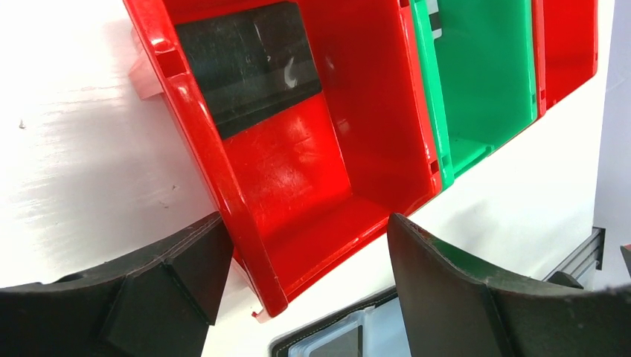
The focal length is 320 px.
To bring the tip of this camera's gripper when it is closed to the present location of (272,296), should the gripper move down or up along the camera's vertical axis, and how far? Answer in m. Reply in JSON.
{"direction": "down", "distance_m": 0.034}

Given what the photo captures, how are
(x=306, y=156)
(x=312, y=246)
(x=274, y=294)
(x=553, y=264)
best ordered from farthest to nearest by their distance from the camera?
(x=553, y=264)
(x=306, y=156)
(x=312, y=246)
(x=274, y=294)

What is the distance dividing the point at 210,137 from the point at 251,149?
0.278ft

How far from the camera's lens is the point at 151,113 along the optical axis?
0.17 metres

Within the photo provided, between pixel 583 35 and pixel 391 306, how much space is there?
0.953 ft

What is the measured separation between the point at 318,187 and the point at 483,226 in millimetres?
248

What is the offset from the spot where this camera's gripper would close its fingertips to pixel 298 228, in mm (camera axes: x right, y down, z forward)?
(-10, 15, 70)

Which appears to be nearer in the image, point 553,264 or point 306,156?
point 306,156

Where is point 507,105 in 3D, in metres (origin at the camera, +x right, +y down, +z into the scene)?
(0.146, -0.059, 0.248)

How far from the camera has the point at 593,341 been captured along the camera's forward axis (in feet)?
0.13

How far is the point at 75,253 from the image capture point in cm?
15.9

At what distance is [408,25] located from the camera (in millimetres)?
160

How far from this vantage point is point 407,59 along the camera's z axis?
0.16 metres

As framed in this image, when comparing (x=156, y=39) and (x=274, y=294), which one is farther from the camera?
(x=274, y=294)

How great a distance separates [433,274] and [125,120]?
0.526 ft

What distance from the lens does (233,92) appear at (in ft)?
0.60

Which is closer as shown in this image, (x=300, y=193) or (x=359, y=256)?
(x=300, y=193)

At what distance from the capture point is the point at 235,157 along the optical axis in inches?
7.67

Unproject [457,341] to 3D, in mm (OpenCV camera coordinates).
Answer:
(31, 35, 72)

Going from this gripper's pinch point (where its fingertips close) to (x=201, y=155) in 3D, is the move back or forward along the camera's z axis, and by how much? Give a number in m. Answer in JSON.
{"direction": "back", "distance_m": 0.035}

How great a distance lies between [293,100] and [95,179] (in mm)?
118

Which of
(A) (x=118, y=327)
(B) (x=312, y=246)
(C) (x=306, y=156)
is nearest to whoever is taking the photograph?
(A) (x=118, y=327)

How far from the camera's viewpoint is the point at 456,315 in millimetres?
72

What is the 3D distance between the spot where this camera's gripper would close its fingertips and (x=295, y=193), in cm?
7.4

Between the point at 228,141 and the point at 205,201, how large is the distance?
3.9 centimetres

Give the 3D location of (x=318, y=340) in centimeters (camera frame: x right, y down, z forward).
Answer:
(-0.1, 11.9, 24.2)

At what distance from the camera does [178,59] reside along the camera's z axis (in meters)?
0.11
